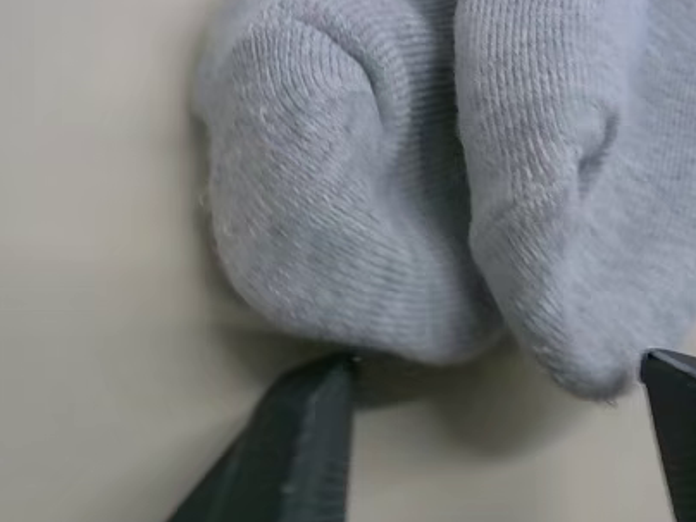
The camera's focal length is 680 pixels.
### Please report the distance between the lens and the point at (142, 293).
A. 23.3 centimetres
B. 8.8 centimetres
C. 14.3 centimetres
B

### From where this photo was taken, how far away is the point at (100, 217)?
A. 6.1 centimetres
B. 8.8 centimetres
B

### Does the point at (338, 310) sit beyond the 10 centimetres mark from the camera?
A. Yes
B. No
B

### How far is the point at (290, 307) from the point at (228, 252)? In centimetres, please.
1.1 centimetres

